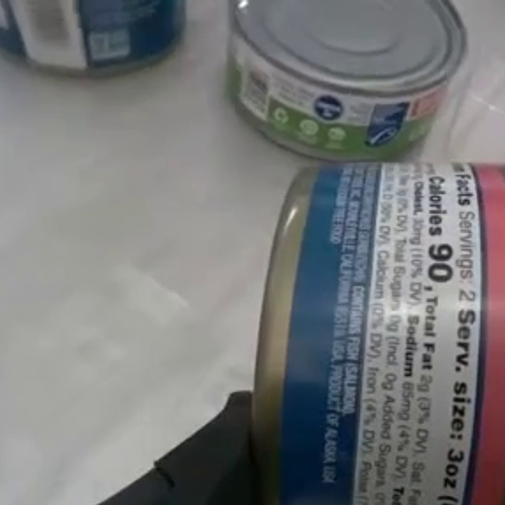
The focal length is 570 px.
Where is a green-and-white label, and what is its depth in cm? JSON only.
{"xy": [341, 122], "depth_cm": 19.6}
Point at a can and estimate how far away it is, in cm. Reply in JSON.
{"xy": [419, 343], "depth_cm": 7.9}
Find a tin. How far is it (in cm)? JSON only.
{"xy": [75, 36], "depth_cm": 19.3}
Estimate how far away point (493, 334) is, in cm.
7.8
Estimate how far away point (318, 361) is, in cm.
8.0
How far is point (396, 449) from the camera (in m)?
0.079
